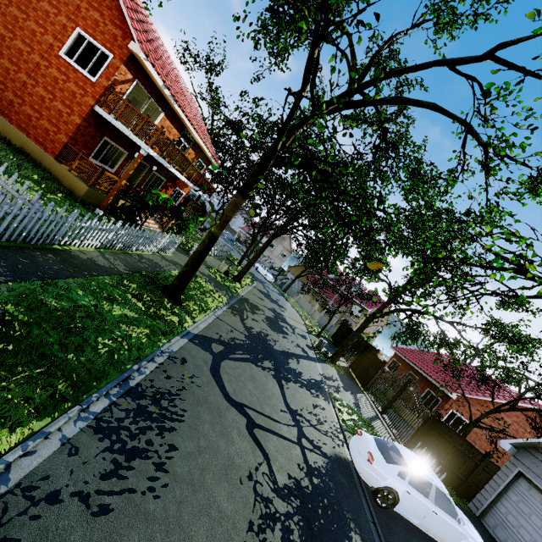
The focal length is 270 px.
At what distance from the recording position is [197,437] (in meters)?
5.34

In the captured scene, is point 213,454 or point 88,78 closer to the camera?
point 213,454

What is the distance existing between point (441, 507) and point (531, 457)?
5.24m

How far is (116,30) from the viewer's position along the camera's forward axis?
11570 mm

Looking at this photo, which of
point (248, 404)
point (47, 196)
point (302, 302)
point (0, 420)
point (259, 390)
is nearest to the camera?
point (0, 420)

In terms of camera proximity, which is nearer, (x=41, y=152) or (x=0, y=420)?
(x=0, y=420)

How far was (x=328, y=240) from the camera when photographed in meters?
9.16

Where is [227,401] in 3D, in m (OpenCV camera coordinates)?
(-1.14, 3.41, 7.05)

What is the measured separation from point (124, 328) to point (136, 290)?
2.30 meters

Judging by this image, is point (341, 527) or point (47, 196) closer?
point (341, 527)

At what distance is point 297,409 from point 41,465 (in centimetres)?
772

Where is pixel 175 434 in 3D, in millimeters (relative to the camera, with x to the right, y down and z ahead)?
(-1767, 3040, 5027)

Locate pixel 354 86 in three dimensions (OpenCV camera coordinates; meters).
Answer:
(1.50, -3.31, 4.88)

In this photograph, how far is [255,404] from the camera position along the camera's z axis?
25.9 ft

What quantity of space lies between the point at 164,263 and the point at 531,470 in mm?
16984

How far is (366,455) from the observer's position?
8.12 meters

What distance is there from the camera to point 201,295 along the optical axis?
42.7 ft

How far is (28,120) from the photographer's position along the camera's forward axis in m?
11.9

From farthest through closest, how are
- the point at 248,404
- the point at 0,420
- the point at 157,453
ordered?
the point at 248,404 > the point at 157,453 > the point at 0,420

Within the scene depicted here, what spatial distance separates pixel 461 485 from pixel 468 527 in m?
6.35

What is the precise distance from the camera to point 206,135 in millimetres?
22266

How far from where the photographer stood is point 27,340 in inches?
178

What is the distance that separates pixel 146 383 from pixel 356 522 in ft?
19.5
